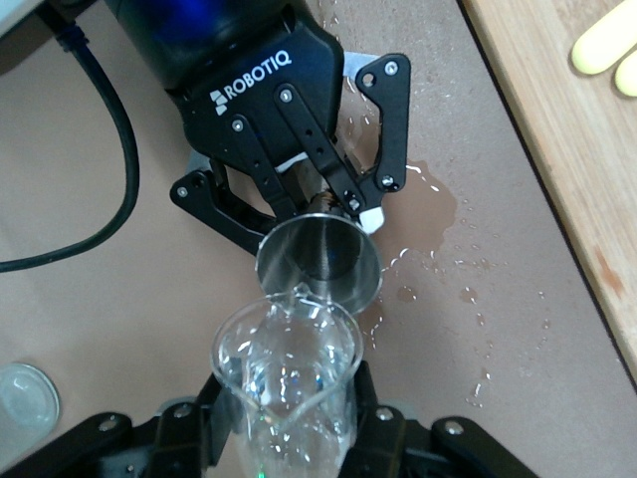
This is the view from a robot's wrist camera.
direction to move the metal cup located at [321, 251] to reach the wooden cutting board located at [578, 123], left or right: right
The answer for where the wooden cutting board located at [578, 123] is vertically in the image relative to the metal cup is up.
